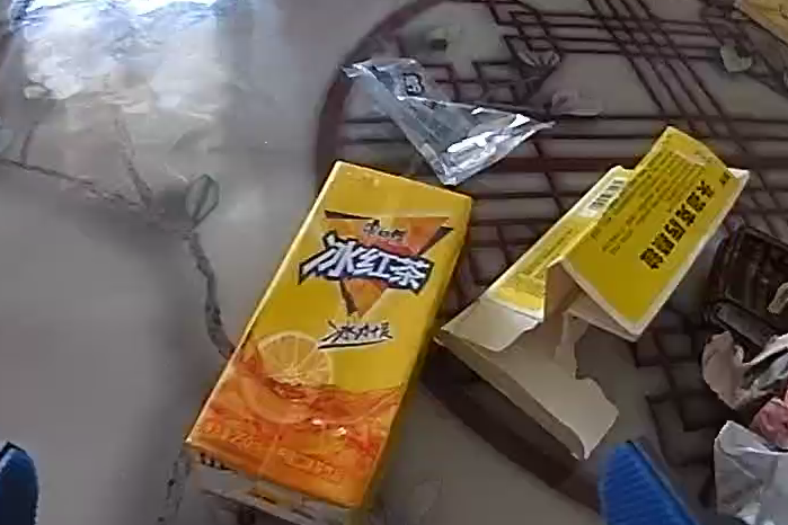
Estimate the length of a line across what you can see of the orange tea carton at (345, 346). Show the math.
Physical span ≈ 5.6 cm
Edges: (254, 313), (415, 372)
Span in pixels = sqrt((415 - 254)^2 + (372 - 313)^2) = 171 px
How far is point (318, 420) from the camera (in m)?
0.203
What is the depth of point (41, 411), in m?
0.245
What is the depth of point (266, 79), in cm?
37.6
